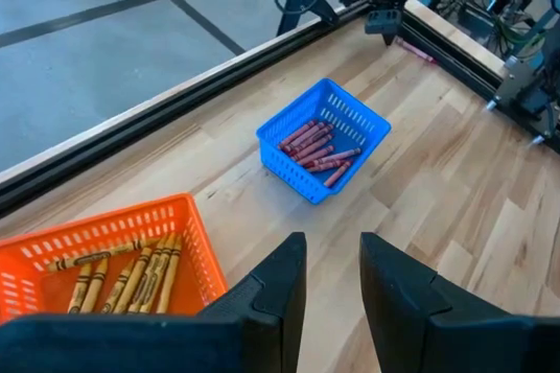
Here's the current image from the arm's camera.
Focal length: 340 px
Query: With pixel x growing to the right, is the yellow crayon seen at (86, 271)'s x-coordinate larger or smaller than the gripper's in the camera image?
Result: smaller
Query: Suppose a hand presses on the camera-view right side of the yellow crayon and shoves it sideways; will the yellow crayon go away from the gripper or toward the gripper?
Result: away from the gripper
